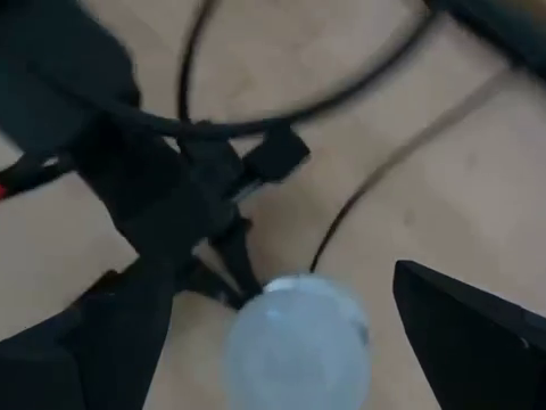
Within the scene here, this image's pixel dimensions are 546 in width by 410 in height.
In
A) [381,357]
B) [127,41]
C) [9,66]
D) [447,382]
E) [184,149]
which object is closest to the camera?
[447,382]

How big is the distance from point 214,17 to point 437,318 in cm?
37.3

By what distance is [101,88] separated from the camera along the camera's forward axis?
142 mm

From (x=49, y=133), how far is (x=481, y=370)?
154 millimetres

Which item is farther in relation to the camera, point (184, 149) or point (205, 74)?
point (205, 74)

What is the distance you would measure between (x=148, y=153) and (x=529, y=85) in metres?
0.320

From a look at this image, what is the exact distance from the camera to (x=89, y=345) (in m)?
0.059

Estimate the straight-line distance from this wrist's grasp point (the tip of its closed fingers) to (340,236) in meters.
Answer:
0.197

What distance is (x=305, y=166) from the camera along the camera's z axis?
317mm

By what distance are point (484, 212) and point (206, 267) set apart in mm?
218

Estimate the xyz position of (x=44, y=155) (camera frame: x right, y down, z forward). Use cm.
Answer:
(-9.1, -2.0, 14.1)

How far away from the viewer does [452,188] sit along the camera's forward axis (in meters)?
0.305

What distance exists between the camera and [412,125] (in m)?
0.323

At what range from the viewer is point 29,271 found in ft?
1.001

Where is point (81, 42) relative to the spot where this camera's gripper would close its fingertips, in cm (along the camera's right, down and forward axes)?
(-7.7, -8.2, 2.9)

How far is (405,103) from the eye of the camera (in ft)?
1.080

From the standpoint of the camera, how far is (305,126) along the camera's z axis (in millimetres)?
329

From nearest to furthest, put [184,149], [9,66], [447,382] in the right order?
[447,382]
[9,66]
[184,149]

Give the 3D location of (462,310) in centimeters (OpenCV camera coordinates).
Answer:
(3.9, 2.2, 7.9)

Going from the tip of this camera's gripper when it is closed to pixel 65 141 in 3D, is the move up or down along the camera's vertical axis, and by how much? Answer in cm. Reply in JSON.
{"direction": "up", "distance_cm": 4.4}

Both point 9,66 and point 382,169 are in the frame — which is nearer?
point 9,66

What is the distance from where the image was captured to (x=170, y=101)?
34.7 cm

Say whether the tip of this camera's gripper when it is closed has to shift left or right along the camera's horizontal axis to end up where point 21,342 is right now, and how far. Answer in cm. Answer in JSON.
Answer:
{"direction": "left", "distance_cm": 4.4}

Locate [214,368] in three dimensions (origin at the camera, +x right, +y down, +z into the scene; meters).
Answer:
(-0.044, 0.121, 0.272)

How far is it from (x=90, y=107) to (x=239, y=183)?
114 millimetres

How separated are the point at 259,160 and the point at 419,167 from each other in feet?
0.494

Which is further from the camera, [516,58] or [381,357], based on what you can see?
[516,58]
